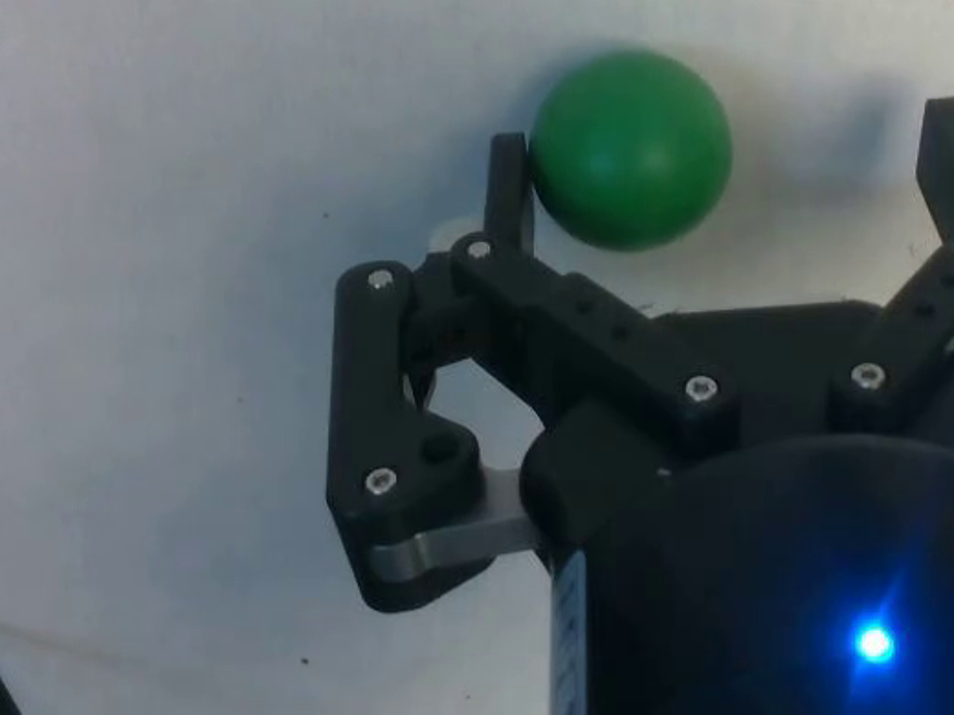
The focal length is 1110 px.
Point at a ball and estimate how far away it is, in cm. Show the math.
Location: (630, 147)
Edges: (559, 223), (703, 79)
Size in the image = √((703 - 559)² + (223 - 79)²) = 204 px
Real size ≈ 4.2 cm
Depth = focal length · real size / size in the image = 1110 · 4.2 / 204 = 22.9 cm
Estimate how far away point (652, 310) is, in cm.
30.6
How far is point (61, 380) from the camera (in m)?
0.327
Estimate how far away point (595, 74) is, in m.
0.229
